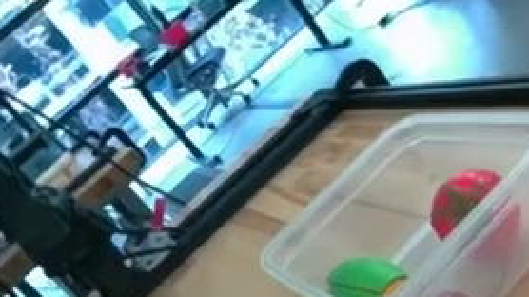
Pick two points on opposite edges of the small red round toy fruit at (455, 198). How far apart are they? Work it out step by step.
Physical size ≈ 4.6 cm
Endpoints: (432, 223), (484, 169)
Size in the image = √((484 − 432)² + (223 − 169)²) = 75 px
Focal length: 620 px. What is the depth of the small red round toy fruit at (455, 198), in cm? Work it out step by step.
Distance from the camera = focal length × physical size ÷ size in the image = 620 × 4.6 ÷ 75 = 38.0 cm
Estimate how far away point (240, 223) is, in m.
0.738
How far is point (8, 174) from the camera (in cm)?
67.2
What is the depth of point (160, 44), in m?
3.877
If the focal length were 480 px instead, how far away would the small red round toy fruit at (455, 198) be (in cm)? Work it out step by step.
Distance from the camera = focal length × physical size ÷ size in the image = 480 × 4.6 ÷ 75 = 29.4 cm
